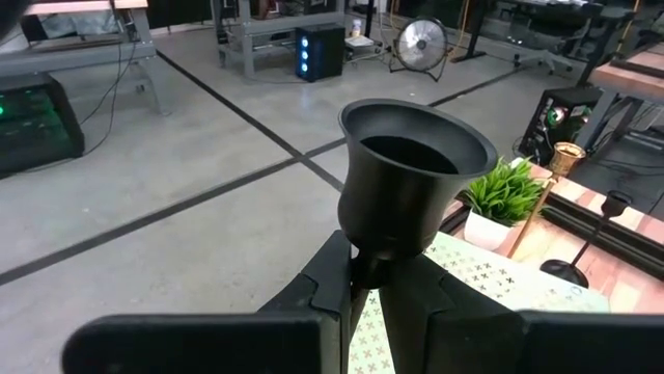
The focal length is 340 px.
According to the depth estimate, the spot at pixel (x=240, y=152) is 240 cm from the camera.
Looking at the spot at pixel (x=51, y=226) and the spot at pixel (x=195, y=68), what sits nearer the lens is the spot at pixel (x=51, y=226).
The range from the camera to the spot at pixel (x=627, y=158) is 215 cm.
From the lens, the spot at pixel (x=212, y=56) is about 401 cm away.
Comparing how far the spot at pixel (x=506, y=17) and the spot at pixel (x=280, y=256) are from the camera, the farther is the spot at pixel (x=506, y=17).
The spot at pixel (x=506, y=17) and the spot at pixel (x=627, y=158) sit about 302 cm from each other.
